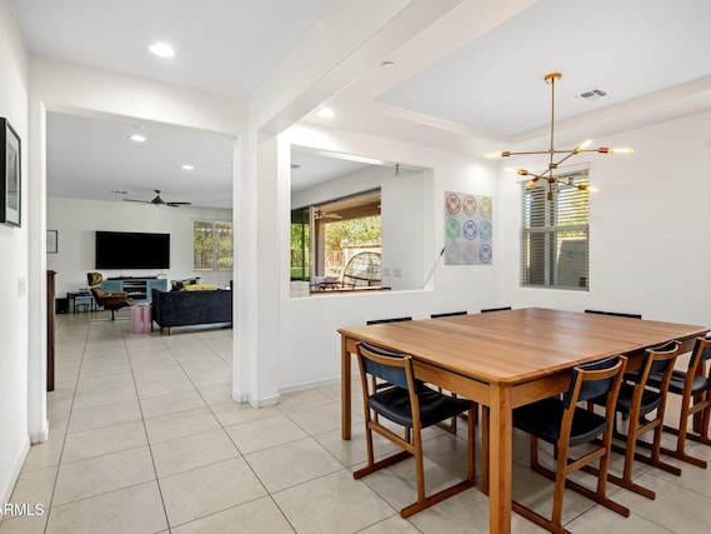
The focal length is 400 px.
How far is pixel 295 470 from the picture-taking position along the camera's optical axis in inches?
96.1

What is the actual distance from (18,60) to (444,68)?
2817 millimetres

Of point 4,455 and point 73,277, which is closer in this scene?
point 4,455

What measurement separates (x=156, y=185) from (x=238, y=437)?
637 centimetres

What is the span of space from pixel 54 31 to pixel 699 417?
16.7 feet

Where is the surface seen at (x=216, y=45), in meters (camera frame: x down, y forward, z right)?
(-1.50, 2.74, -0.94)

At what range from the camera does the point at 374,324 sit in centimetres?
323

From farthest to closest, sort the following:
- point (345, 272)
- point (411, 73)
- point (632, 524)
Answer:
1. point (345, 272)
2. point (411, 73)
3. point (632, 524)

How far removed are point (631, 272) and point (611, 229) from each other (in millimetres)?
497

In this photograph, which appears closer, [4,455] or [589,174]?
[4,455]

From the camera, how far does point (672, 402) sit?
141 inches

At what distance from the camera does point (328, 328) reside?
13.5 ft

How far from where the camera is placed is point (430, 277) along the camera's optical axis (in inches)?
193

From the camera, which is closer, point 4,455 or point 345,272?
point 4,455

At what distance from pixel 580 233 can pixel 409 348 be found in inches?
138

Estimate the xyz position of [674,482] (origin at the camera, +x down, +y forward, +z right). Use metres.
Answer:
(1.22, 2.30, 1.81)

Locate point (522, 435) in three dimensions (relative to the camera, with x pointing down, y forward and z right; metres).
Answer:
(1.23, 2.96, 1.22)

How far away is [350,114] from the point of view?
3.77 m

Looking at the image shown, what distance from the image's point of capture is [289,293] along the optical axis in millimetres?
3909

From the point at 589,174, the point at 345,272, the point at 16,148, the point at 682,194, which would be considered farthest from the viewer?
the point at 345,272

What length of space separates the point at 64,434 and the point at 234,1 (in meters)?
3.14

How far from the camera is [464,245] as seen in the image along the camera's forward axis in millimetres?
5124

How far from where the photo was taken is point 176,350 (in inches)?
221
